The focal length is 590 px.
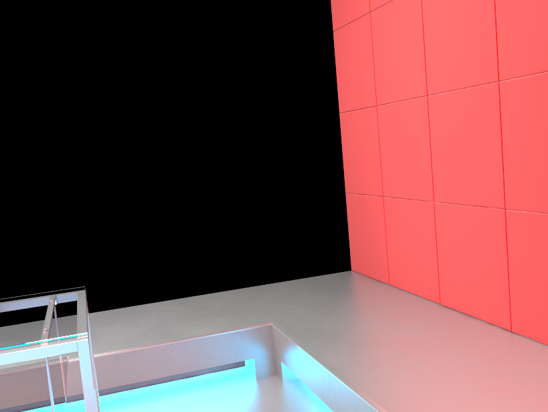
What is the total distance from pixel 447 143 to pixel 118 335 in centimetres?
178

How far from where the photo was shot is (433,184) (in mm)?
2804

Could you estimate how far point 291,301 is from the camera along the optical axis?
10.4 ft

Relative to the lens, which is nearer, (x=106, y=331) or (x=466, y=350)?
(x=466, y=350)

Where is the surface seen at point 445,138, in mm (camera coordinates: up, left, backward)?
(304, -775, -2662)

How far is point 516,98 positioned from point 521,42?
20 cm

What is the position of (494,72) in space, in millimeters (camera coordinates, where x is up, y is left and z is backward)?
(523, -861, -2310)

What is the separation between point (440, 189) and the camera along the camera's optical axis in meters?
2.75

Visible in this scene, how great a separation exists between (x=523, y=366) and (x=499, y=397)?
281 mm

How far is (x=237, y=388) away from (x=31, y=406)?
1335mm

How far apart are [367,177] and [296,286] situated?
761 mm

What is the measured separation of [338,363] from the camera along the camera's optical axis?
222cm

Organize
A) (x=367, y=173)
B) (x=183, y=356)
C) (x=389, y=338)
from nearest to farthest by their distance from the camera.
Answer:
(x=389, y=338), (x=183, y=356), (x=367, y=173)

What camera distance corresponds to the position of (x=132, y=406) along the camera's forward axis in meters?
2.61

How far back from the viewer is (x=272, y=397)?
2.57 meters

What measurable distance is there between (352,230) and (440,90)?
1.28 meters

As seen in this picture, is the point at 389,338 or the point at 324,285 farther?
the point at 324,285

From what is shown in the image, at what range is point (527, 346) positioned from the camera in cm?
221

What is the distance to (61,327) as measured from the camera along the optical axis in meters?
1.42

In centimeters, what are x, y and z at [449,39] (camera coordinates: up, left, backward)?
(72, -76, -255)

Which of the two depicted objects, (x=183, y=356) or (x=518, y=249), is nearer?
(x=518, y=249)

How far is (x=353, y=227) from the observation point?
370cm

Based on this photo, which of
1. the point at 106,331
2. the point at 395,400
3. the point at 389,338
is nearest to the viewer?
the point at 395,400
